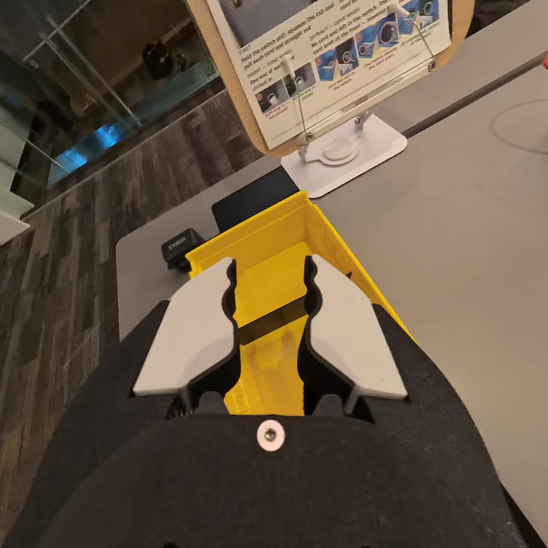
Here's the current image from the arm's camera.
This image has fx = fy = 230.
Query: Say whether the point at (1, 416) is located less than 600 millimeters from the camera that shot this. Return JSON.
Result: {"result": false}
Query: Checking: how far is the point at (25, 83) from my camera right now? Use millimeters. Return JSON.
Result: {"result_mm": 2956}
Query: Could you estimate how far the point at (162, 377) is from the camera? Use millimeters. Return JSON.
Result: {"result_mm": 64}
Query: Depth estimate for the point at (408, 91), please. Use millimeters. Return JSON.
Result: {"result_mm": 509}
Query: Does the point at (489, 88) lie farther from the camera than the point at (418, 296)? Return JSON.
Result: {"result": true}
